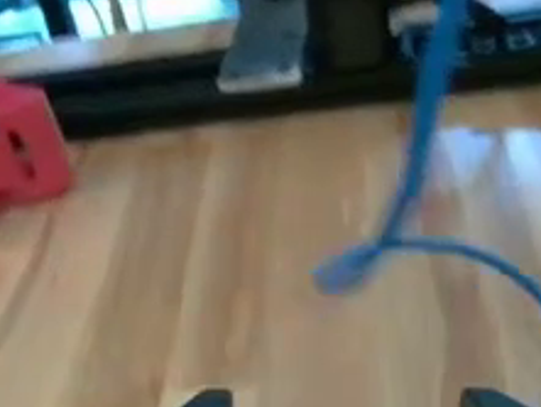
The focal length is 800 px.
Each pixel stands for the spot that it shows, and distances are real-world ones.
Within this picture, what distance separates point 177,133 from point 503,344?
260 millimetres

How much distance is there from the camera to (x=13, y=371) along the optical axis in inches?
13.25

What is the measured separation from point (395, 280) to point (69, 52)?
388mm

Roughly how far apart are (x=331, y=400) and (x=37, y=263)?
18.5 cm

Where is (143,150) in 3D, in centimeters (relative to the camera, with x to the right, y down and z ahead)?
(-7.8, -3.1, 48.5)

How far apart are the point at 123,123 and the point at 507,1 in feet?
0.906

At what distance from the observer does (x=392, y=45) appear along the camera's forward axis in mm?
491

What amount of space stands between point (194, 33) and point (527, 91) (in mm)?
267

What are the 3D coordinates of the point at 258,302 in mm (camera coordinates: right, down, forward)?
(-6, 44, 350)

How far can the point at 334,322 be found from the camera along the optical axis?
332mm

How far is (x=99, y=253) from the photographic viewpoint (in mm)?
401

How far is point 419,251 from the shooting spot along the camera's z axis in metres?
0.363

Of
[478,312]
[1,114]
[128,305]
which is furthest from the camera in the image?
[1,114]

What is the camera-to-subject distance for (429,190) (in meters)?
0.402

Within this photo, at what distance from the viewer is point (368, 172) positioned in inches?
16.71

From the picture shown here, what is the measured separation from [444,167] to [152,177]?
0.162 metres

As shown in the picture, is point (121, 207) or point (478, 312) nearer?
point (478, 312)

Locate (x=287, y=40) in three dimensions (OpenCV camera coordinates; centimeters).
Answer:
(1.0, -10.2, 52.1)

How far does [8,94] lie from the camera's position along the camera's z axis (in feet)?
1.440

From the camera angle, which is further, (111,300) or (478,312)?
(111,300)

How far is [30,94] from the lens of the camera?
434 mm

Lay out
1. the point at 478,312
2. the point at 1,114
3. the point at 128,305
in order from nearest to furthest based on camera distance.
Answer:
the point at 478,312 → the point at 128,305 → the point at 1,114

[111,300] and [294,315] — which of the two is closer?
[294,315]
